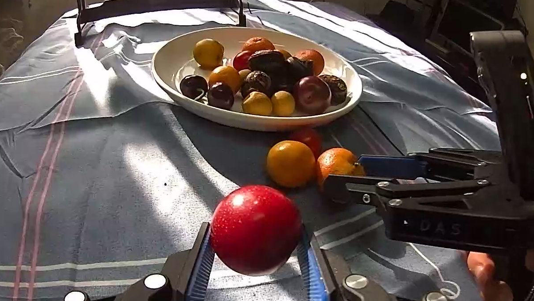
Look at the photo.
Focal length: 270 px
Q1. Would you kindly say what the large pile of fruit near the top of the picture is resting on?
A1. A white oval plate

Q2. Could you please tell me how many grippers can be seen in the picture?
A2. Two grippers

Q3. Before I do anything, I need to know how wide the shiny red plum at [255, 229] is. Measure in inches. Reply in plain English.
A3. Somewhere near 1.5 in.

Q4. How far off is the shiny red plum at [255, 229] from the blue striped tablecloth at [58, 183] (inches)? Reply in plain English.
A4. Roughly 7.4 in.

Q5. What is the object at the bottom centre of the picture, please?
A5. It is a shiny, round red fruit that looks like an apple.

